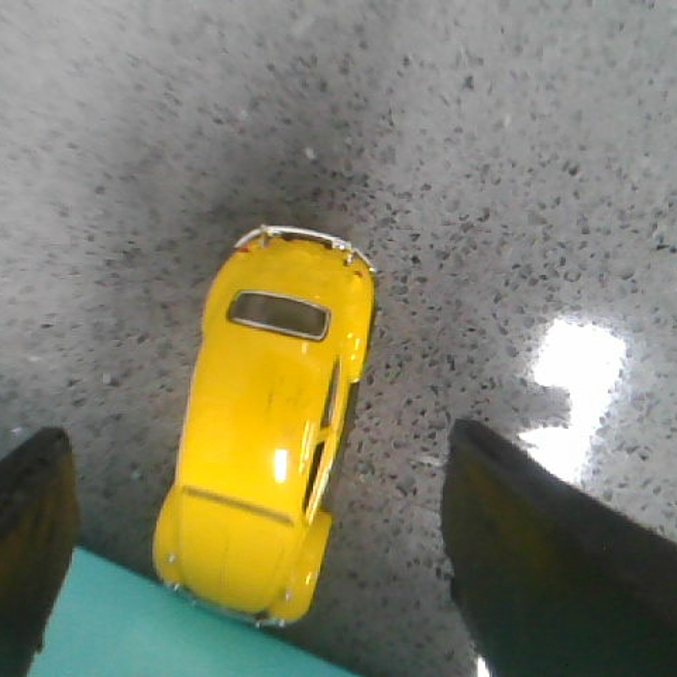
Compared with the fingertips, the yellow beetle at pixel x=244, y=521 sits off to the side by 0.1 centimetres to the left.
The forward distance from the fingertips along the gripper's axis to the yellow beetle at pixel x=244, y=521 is 4.3 centimetres.
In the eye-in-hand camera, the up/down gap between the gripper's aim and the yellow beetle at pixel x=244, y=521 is 3.6 centimetres down.
